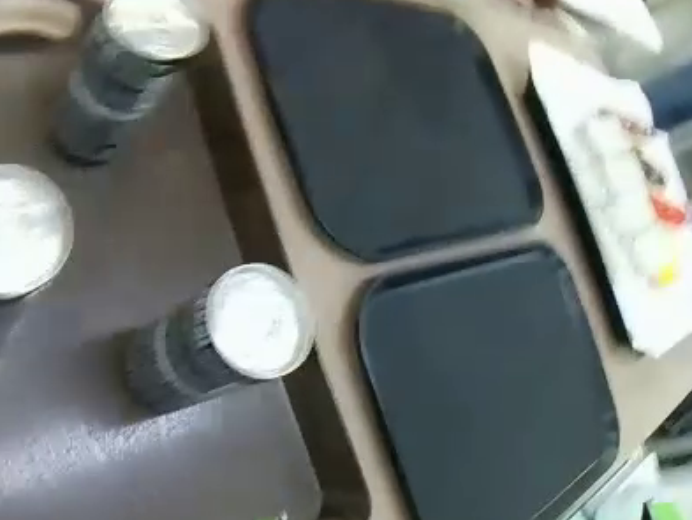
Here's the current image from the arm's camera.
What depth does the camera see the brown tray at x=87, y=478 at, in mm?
315 millimeters
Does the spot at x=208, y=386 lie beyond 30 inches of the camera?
no
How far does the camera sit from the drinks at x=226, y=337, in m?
0.266 meters
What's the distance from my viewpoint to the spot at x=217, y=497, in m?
0.359 meters
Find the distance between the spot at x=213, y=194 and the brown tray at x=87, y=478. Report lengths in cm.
20.3 centimeters
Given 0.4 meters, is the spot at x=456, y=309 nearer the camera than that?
no
